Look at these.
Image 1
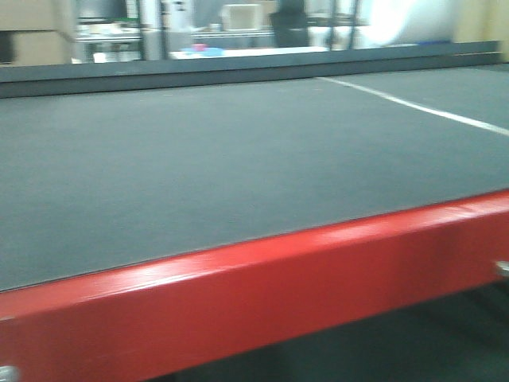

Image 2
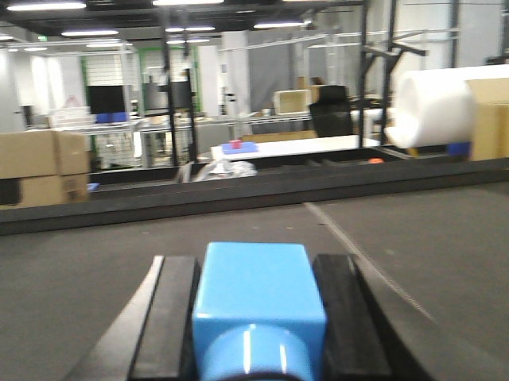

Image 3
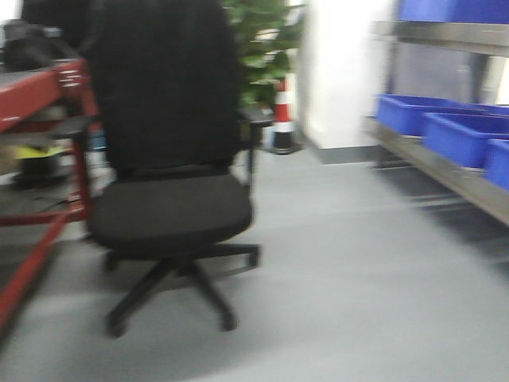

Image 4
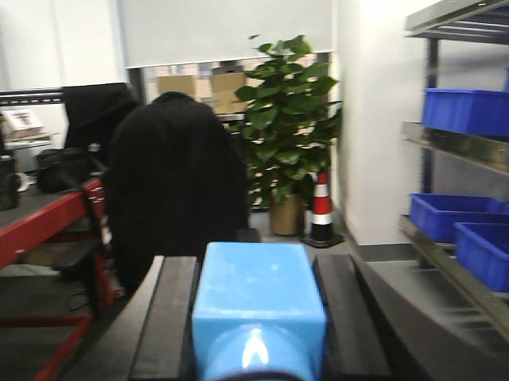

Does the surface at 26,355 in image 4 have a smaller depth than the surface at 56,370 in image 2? No
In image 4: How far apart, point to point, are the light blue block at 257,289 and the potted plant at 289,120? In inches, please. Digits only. 106.5
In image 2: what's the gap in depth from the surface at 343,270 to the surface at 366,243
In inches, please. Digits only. 31.1
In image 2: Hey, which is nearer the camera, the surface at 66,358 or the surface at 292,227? surface at 66,358
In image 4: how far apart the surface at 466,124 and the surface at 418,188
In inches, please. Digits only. 32.5
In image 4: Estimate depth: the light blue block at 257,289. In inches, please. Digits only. 3.6
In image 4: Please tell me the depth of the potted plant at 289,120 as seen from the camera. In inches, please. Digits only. 108.3
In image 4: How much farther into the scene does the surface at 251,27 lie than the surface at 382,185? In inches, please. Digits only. 30.9
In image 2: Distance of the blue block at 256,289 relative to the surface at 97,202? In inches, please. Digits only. 44.9
